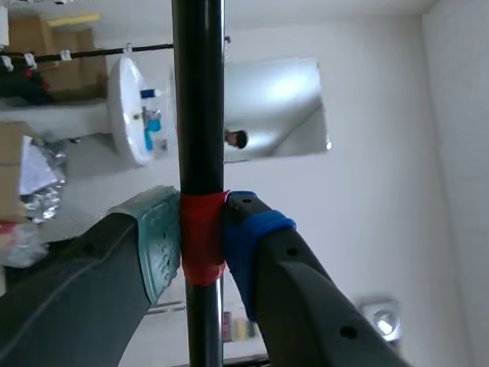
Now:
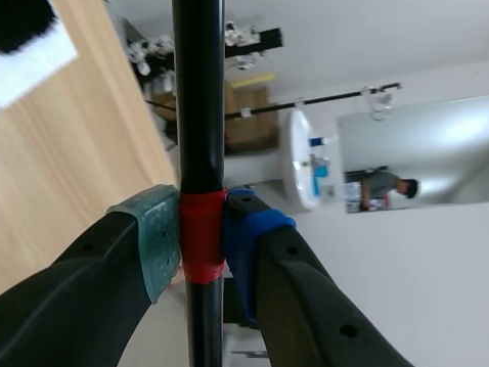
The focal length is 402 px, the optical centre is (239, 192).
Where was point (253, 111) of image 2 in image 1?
[73, 55]
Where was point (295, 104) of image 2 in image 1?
[123, 50]
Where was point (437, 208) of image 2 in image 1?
[262, 161]
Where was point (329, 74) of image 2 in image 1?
[160, 21]
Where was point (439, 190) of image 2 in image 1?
[264, 144]
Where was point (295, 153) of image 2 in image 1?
[124, 105]
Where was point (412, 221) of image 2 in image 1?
[241, 174]
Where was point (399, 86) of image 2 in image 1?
[229, 40]
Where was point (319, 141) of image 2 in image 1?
[151, 93]
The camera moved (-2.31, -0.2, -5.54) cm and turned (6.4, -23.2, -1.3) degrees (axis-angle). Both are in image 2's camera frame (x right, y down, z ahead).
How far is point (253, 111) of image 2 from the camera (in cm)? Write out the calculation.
Match in image 1: (73, 55)
Lens distortion: small
Corrected for the turn = (73, 55) rotated by (-6.4, 23.2, 1.3) degrees = (249, 110)
Parallax in x = 249 - 253 = -4 px, too small to triangulate
Estimated depth ≈ 195.9 cm
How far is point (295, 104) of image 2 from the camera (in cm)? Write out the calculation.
Match in image 1: (123, 50)
Lens distortion: small
Corrected for the turn = (123, 50) rotated by (-6.4, 23.2, 1.3) degrees = (293, 102)
Parallax in x = 293 - 295 = -2 px, too small to triangulate
Estimated depth ≈ 192.0 cm
